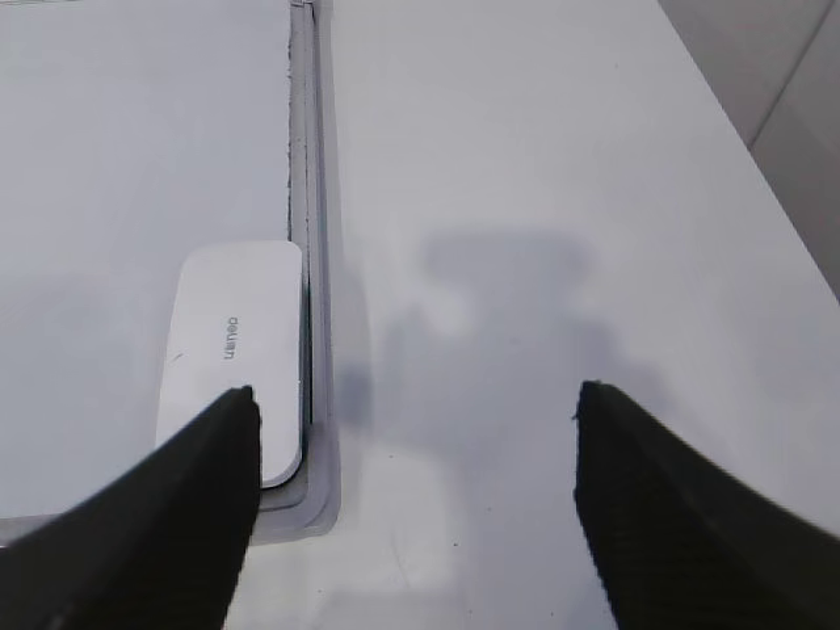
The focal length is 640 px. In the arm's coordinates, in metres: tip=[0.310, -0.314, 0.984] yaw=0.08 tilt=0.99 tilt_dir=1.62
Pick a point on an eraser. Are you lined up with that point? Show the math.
Eraser: pixel (232, 355)
Where the gripper would land if lowered vertically: (394, 583)
Offset right in the picture ≈ -0.075 m
Offset up in the picture ≈ 0.091 m
Picture right, in the arm's axes = (cos(yaw), sin(yaw)) = (cos(0.08), sin(0.08)) = (0.997, 0.080)
Picture up, in the arm's axes = (-sin(yaw), cos(yaw)) = (-0.080, 0.997)
Move = offset right · picture right + offset up · picture up = -0.075 · (0.997, 0.080) + 0.091 · (-0.080, 0.997) = (-0.082, 0.085) m
Target = tip + move = (0.310, -0.314) + (-0.082, 0.085) = (0.228, -0.229) m
Length of the move = √((-0.082)² + 0.085²) = 0.118 m
Lined up (within 0.02 m)? 0.118 ≥ 0.02, so no
